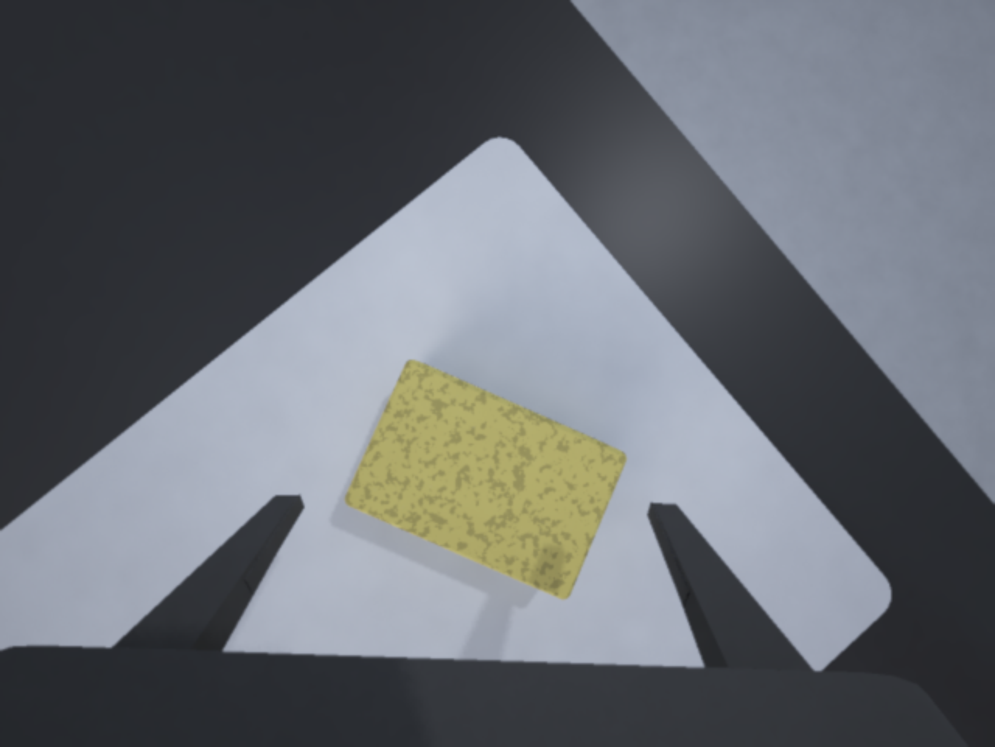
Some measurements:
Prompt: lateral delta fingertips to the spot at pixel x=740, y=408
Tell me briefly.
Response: It comes to 5.3 inches right.

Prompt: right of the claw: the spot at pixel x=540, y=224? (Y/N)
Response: Y

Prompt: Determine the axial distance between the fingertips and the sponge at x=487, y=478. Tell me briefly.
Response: Roughly 1.4 inches.

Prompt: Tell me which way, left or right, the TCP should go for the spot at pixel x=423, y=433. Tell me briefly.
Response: Left, I think.

